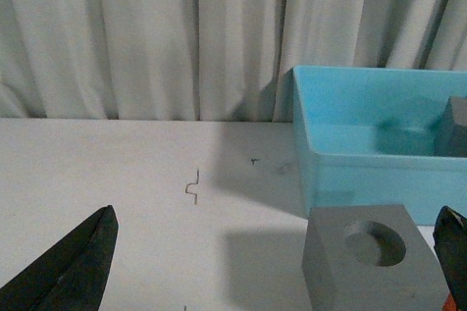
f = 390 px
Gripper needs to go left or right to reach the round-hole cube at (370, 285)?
right
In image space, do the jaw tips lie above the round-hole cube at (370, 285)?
yes
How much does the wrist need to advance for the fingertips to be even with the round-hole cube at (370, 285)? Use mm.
117
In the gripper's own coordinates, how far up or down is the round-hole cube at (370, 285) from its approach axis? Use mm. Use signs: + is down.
179
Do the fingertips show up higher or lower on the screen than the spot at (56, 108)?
lower
